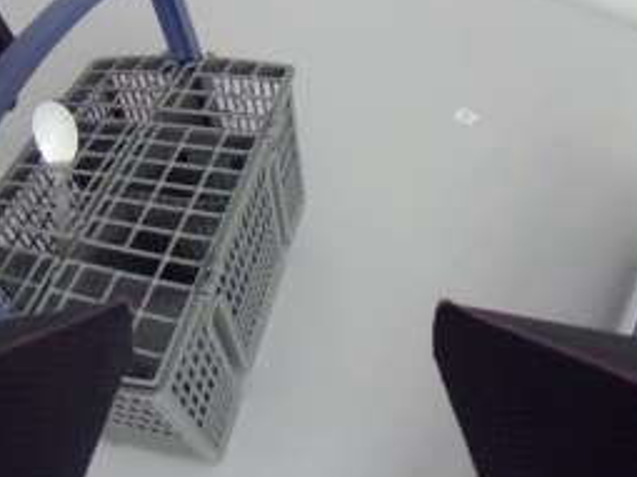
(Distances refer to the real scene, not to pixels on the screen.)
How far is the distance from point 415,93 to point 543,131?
0.395ft

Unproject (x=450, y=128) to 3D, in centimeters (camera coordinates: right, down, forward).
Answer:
(11.2, -9.1, 46.5)

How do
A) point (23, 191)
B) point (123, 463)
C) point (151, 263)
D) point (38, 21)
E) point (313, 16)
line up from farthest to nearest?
point (313, 16)
point (123, 463)
point (23, 191)
point (151, 263)
point (38, 21)

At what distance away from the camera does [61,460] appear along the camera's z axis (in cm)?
7.8

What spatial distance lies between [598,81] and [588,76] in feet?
0.038

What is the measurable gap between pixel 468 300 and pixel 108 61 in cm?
29.2

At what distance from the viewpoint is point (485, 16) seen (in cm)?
57.5

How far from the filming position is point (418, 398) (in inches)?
12.85

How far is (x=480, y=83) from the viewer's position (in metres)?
0.500

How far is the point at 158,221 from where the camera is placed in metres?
0.272

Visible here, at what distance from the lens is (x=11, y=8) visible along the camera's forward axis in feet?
2.301

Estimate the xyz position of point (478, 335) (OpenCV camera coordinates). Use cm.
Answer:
(2.9, 1.8, 9.9)

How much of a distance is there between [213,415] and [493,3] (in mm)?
538

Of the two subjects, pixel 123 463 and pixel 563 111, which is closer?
pixel 123 463

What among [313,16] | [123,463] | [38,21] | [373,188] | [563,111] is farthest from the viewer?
[313,16]

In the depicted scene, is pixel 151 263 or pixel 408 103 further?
pixel 408 103

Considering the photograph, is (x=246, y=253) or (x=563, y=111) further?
(x=563, y=111)

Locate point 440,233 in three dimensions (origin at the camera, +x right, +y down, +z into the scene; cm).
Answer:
(8.7, -0.3, 40.0)

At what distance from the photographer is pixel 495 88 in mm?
494

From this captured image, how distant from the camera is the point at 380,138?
0.464 meters

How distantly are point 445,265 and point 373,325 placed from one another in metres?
0.068

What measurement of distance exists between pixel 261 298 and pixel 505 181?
0.213 meters

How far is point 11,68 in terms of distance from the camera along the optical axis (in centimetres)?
19.3
